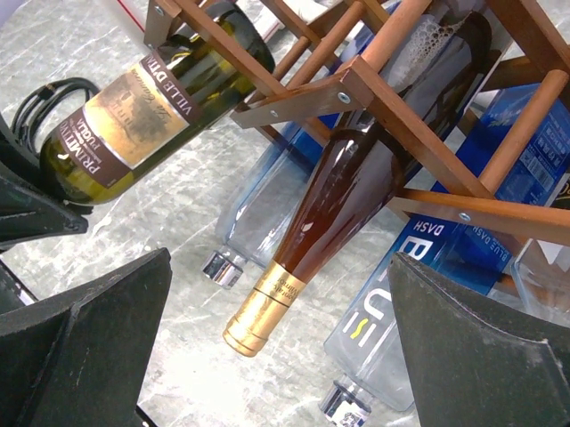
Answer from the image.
Question: Compute the offset of the gold-foiled bottle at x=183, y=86 from the fingertips (where they meet when closed) in the camera frame, x right, y down, z forward, in mm.
Answer: (-76, -114, 144)

